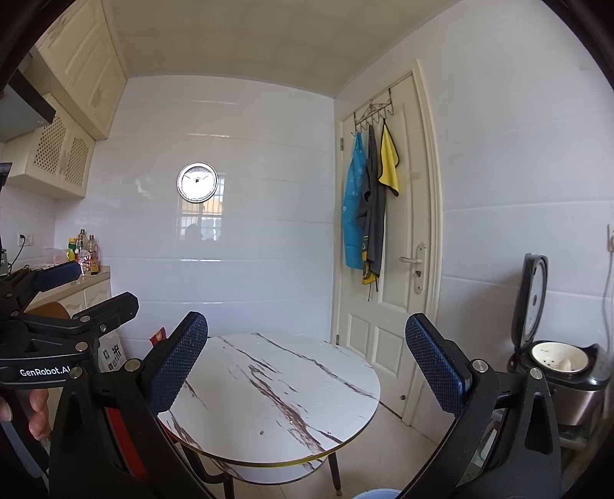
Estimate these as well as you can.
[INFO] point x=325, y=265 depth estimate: 1.87 m
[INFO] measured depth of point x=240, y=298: 1.62 m
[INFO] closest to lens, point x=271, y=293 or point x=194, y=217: point x=194, y=217
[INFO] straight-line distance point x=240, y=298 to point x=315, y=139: 1.38 m
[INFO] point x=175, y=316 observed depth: 1.44 m
